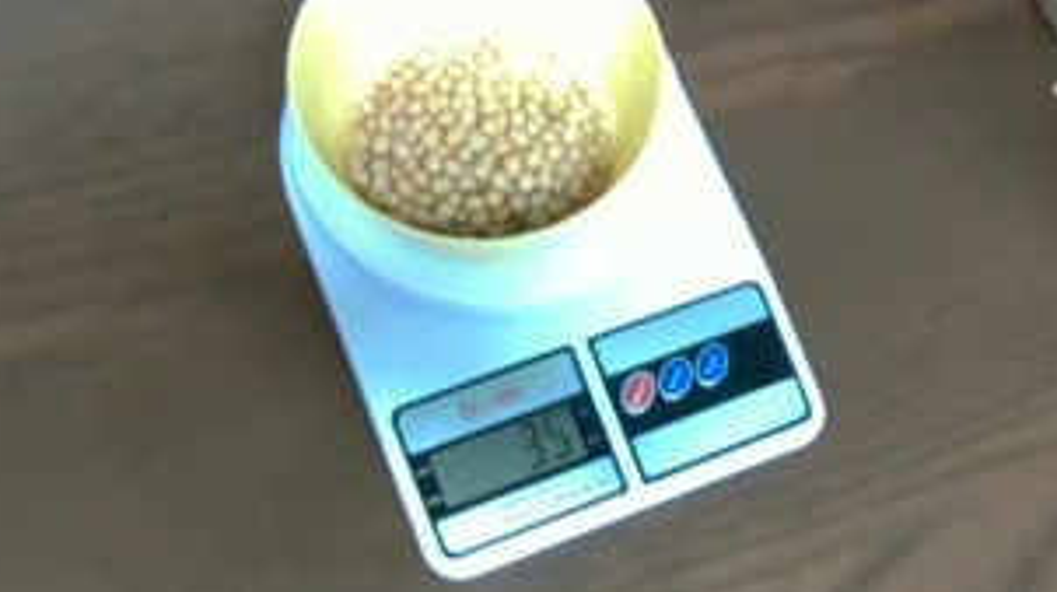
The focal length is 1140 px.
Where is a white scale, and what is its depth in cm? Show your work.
Location: (582, 401)
Edges: (352, 356), (736, 205)
Apparent size = sqrt((736 - 352)^2 + (356 - 205)^2) = 413 px
Real size ≈ 14.9 cm
Depth = focal length * real size / apparent size = 1140 * 14.9 / 413 = 41.1 cm
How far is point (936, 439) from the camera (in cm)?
42.9
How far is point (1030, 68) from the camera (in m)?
0.476
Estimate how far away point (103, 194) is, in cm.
41.9
